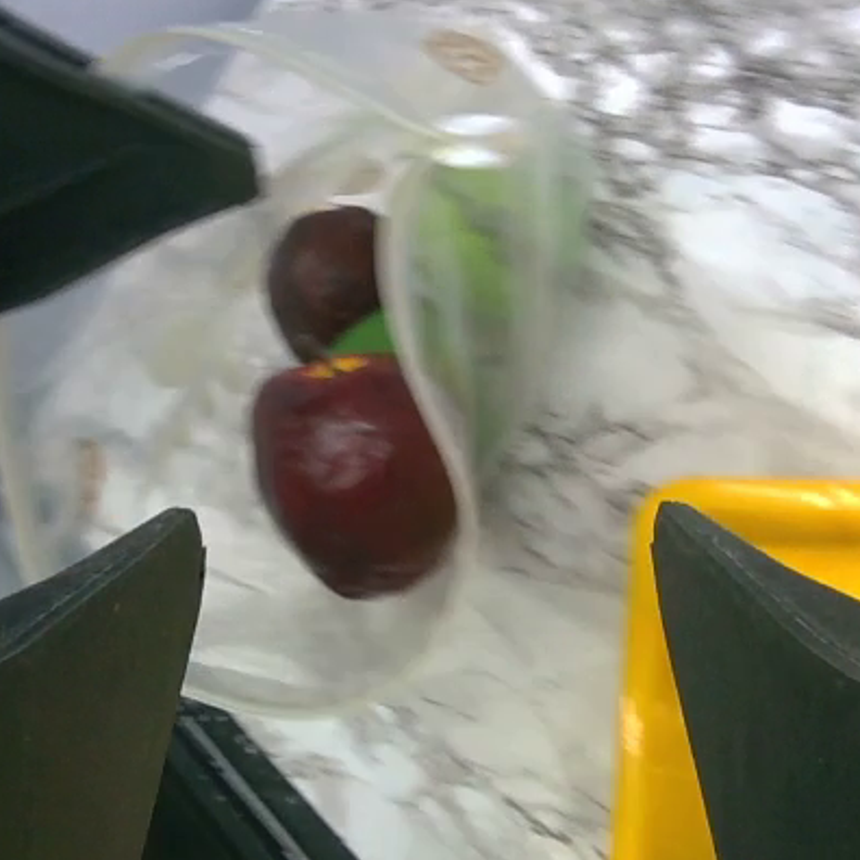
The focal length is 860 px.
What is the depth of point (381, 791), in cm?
37.3
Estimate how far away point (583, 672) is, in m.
0.34
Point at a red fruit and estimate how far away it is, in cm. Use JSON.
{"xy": [355, 487], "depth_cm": 26.8}
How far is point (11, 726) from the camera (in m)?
0.09
